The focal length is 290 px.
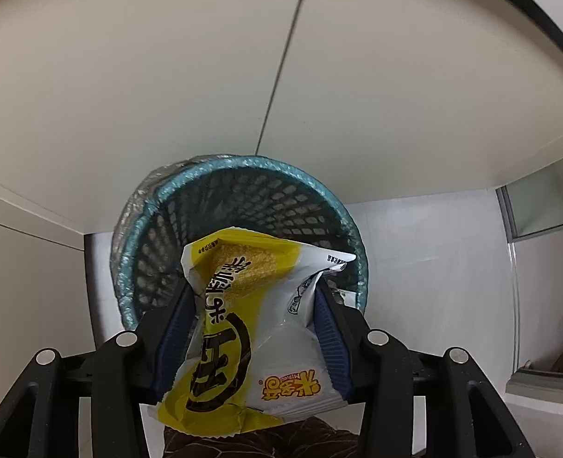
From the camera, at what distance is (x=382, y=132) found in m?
0.36

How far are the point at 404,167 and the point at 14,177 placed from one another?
26.38 inches

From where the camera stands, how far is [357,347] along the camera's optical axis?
0.250ft

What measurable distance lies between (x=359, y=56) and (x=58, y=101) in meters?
0.26

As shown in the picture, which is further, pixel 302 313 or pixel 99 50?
pixel 99 50

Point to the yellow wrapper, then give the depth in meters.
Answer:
[249, 331], 0.104 meters

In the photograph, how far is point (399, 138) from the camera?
0.39 meters

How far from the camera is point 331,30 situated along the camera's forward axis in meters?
0.17

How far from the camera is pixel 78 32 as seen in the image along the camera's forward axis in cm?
11.6

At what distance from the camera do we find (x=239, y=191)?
0.38 metres

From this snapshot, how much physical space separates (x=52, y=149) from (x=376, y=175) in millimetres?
554

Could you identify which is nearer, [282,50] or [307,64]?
[282,50]

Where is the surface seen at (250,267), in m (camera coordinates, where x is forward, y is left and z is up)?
(0.109, 0.012, -0.015)

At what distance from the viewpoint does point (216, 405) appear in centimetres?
9.1

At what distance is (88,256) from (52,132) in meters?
0.60

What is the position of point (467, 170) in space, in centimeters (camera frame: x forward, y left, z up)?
(61.0, -48.3, 14.1)

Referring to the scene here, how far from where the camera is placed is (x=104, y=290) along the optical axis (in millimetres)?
681
